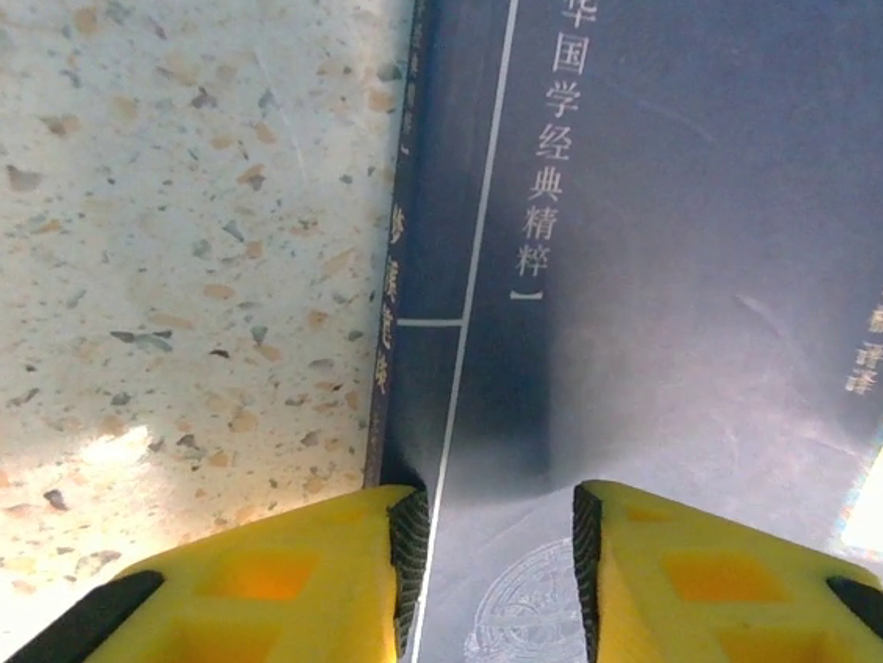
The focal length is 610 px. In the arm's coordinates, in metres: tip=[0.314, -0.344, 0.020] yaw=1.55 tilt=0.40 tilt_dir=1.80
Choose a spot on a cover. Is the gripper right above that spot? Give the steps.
Cover: pixel (688, 224)
Where the gripper would land: (489, 505)
Offset right in the image ≈ 0.027 m
Offset up in the image ≈ 0.043 m
Image right, in the arm's axes = (cos(yaw), sin(yaw)) = (cos(1.55), sin(1.55)) = (0.021, 1.000)
Image up, in the arm's axes = (-sin(yaw), cos(yaw)) = (-1.000, 0.021)
Move = offset right × image right + offset up × image up = 0.027 × (0.021, 1.000) + 0.043 × (-1.000, 0.021) = (-0.042, 0.028) m
Target = tip + move = (0.314, -0.344) + (-0.042, 0.028) = (0.272, -0.316) m
Length of the move = √((-0.042)² + 0.028²) = 0.050 m
Lined up (within 0.02 m)? 0.050 ≥ 0.02, so no
